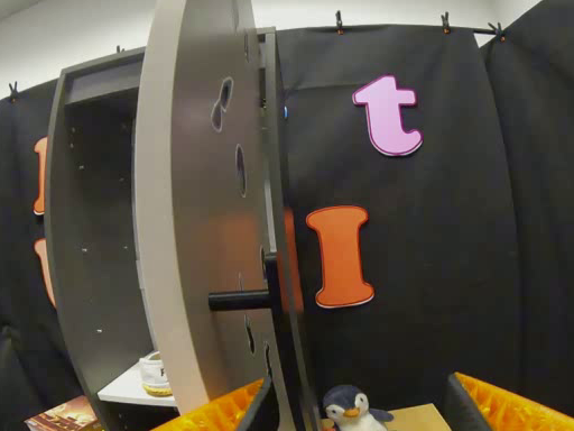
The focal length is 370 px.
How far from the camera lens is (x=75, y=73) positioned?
20.38 inches

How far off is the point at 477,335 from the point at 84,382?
3.103ft

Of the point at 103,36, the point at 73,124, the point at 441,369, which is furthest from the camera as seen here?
the point at 103,36

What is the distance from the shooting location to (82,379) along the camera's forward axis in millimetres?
473

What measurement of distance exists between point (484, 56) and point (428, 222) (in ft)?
2.203

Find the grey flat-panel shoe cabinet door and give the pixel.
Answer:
(201, 227)

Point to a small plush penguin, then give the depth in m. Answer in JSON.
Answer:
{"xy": [358, 422], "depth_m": 0.672}

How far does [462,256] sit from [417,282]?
0.147m

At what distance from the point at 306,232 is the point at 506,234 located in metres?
0.551

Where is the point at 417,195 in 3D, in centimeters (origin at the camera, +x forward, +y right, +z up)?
(93.2, 34.5, 6.2)

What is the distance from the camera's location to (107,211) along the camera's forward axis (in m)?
0.675

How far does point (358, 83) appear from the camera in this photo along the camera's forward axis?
0.989 m

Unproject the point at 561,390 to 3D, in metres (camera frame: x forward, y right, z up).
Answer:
(0.698, 0.735, -0.566)

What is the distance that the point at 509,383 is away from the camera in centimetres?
81.8

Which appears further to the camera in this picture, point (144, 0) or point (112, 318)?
point (144, 0)

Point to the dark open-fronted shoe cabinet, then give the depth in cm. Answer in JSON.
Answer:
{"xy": [84, 238], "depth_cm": 58.3}

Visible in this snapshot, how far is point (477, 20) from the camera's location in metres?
1.096

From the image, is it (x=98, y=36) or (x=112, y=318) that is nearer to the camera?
(x=112, y=318)

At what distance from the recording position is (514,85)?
2.867 feet

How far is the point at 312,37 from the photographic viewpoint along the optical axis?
1.030m
